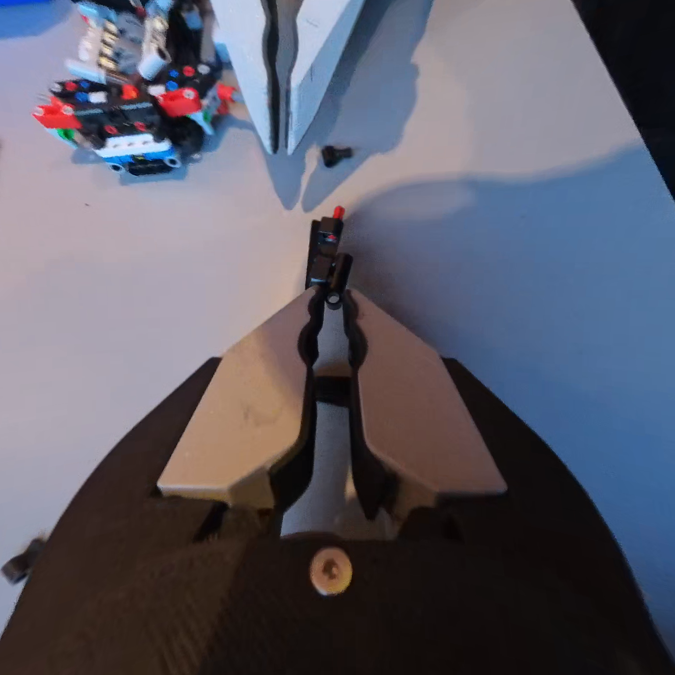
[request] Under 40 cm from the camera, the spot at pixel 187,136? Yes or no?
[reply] yes
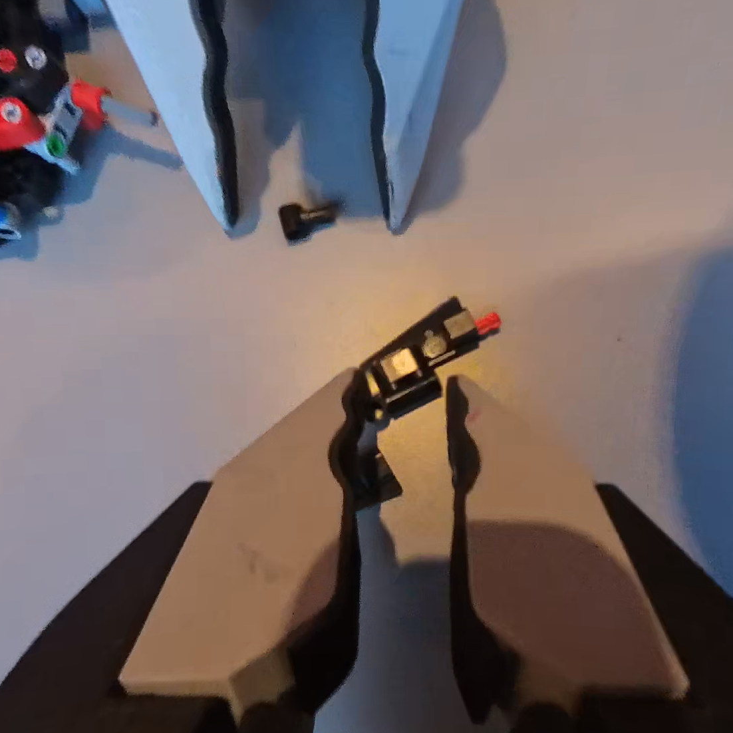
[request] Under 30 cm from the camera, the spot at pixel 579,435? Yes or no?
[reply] yes
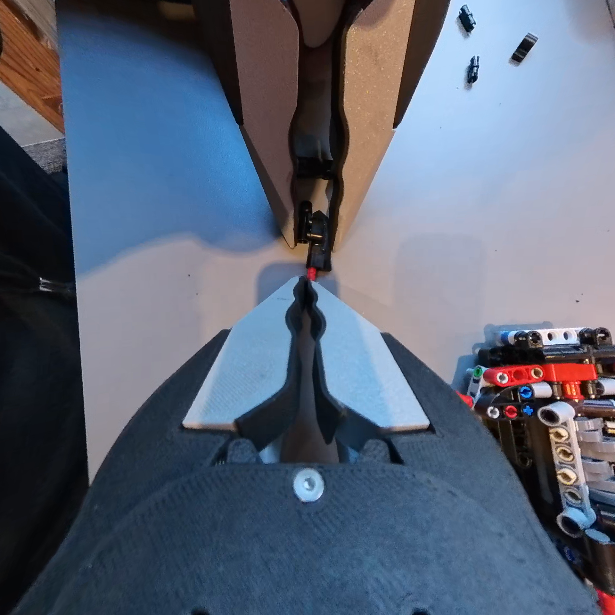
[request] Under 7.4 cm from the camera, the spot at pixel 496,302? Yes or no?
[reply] no
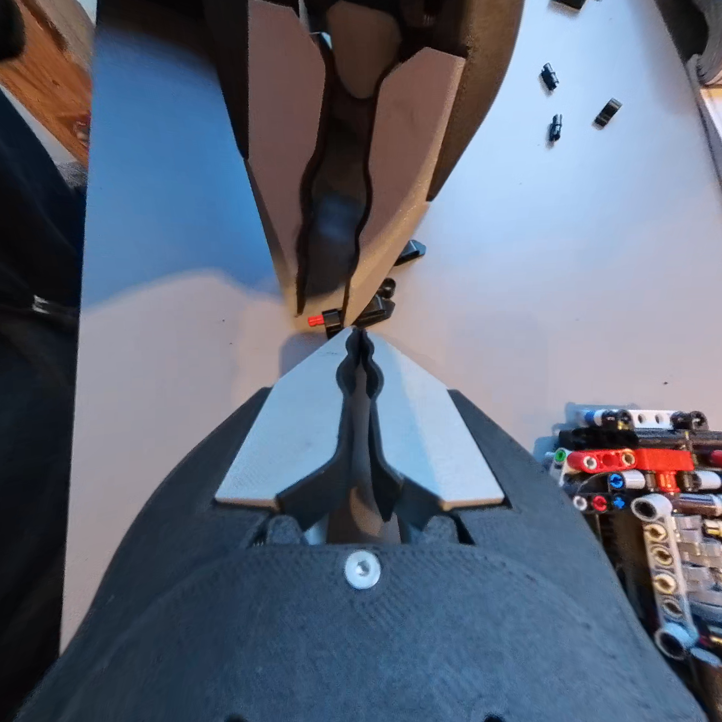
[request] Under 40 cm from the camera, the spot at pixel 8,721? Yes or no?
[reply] yes
